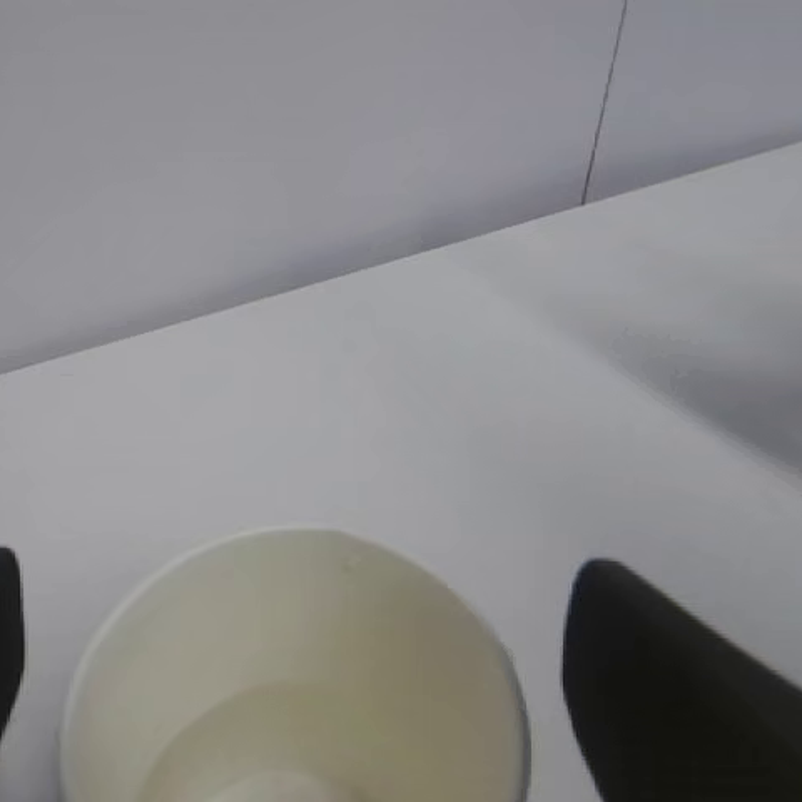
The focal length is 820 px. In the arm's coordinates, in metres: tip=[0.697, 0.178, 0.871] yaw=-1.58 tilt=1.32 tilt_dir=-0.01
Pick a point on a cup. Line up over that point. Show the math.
Cup: at (298, 669)
Going straight down, the gripper lands: below the picture
Offset right in the picture ~ -0.001 m
Offset up in the picture ~ 0.023 m
Picture right, in the arm's axes = (cos(yaw), sin(yaw)) = (cos(-1.58), sin(-1.58)) = (-0.009, -1.000)
Picture up, in the arm's axes = (-sin(yaw), cos(yaw)) = (1.000, -0.009)
Move = offset right * picture right + offset up * picture up = -0.001 * (-0.009, -1.000) + 0.023 * (1.000, -0.009) = (0.023, 0.001) m
Goal = tip + move = (0.697, 0.178) + (0.023, 0.001) = (0.720, 0.179) m
Length of the move = sqrt(0.023**2 + 0.001**2) = 0.023 m
Lined up before moving (within 0.02 m)? 0.023 >= 0.02, so no
